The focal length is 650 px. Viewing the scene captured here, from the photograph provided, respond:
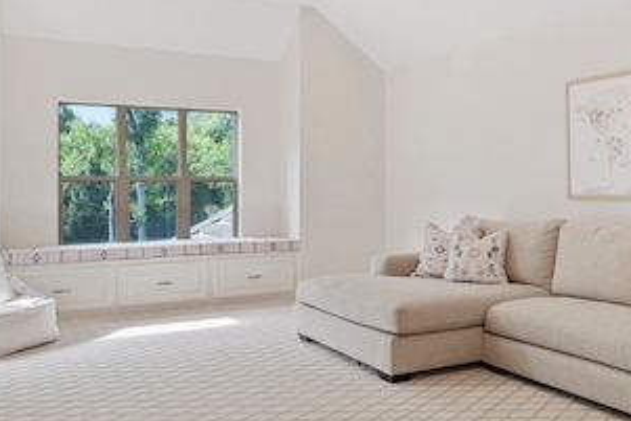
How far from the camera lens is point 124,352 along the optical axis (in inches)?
180

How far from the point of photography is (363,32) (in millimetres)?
6381

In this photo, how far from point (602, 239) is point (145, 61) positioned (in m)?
4.56

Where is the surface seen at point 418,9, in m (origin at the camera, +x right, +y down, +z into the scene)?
(0.90, -1.76, 5.58)

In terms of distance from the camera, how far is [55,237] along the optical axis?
6.11 m

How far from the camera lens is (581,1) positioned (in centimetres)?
446

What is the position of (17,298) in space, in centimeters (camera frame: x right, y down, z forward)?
(-219, 65, 495)

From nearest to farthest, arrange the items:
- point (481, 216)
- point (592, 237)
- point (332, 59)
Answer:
point (592, 237), point (481, 216), point (332, 59)

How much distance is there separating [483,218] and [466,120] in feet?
3.02

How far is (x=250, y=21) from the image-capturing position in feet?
21.3

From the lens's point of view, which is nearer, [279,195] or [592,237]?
[592,237]

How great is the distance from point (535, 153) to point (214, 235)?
3.48 m

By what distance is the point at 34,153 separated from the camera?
19.7 ft

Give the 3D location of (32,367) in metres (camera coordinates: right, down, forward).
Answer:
(-1.79, 1.00, 4.26)

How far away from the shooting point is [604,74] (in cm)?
436

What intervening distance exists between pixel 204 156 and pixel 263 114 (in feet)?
2.55

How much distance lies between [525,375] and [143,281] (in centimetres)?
362

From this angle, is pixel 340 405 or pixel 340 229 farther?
pixel 340 229

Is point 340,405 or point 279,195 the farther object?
point 279,195

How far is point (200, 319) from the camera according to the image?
5.63m

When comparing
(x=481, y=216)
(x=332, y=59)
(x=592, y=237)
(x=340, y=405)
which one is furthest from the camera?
(x=332, y=59)

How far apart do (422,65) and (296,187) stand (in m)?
1.72

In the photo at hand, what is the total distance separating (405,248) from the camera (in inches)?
258
